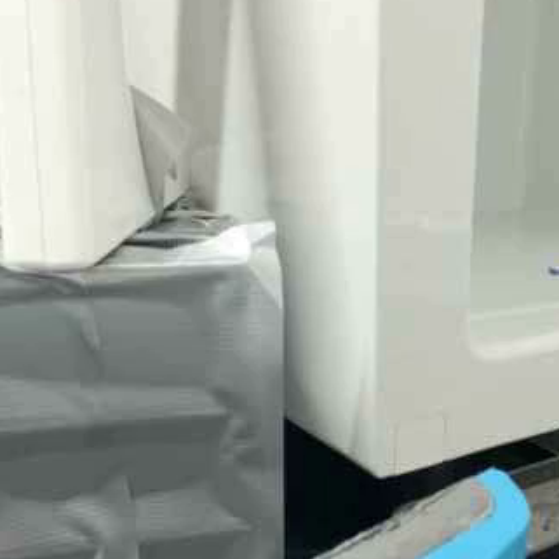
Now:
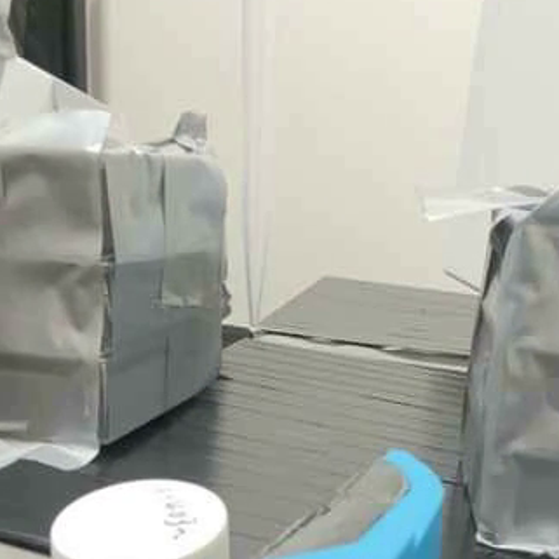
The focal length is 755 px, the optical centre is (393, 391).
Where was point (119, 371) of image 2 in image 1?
out of view
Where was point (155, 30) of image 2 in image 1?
out of view
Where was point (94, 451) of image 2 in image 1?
out of view
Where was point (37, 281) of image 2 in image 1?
out of view
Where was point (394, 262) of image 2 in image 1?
hidden
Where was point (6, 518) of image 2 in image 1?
out of view
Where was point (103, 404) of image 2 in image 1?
out of view
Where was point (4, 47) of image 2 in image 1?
out of view
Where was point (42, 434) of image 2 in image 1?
out of view
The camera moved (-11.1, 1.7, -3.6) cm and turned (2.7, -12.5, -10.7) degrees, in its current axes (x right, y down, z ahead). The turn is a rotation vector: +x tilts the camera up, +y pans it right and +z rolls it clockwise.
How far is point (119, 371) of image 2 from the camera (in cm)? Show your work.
In image 1: out of view, so can't triangulate
Estimated depth: about 29.9 cm
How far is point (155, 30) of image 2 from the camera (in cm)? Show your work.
In image 1: out of view, so can't triangulate
Estimated depth: about 96.3 cm
